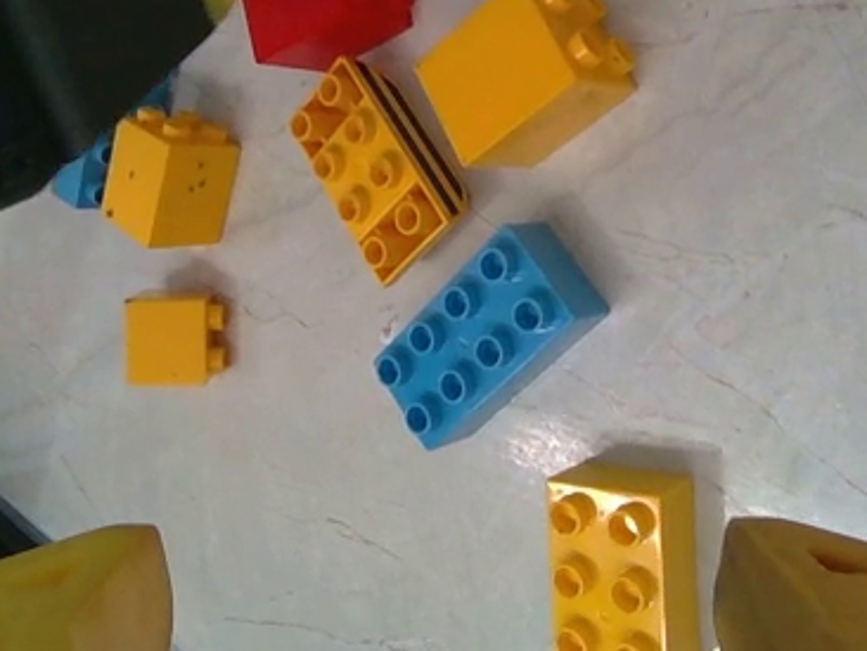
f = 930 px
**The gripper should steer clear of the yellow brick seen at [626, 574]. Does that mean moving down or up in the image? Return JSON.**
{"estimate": "up"}

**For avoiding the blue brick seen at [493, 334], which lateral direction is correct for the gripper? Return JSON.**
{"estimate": "left"}

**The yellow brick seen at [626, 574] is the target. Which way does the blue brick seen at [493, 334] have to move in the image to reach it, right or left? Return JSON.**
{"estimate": "right"}

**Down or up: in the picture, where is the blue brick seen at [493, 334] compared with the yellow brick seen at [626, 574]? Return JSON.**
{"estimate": "up"}

